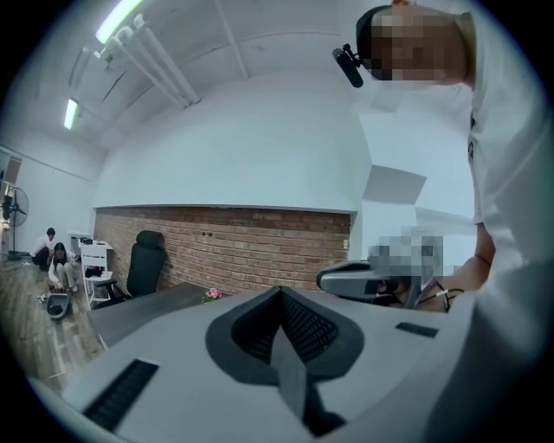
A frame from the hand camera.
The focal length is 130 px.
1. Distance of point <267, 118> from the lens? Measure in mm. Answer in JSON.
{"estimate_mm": 905}
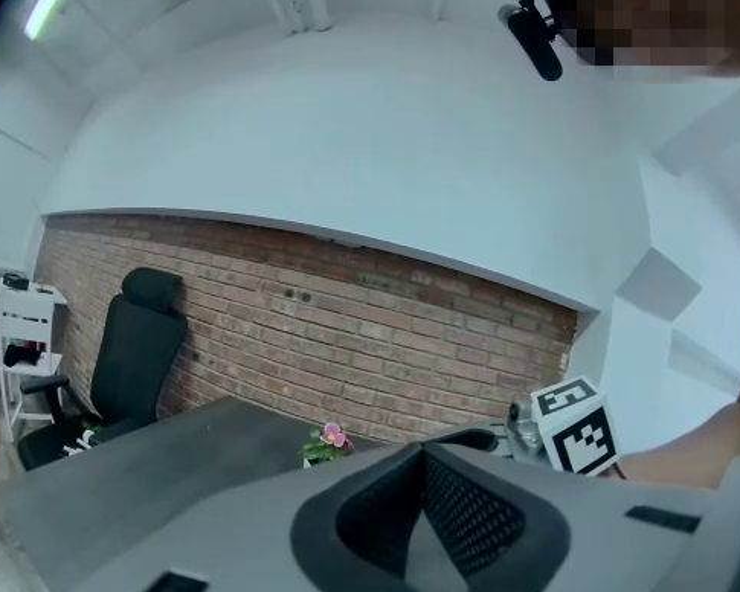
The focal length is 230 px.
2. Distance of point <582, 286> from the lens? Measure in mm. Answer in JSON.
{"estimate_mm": 590}
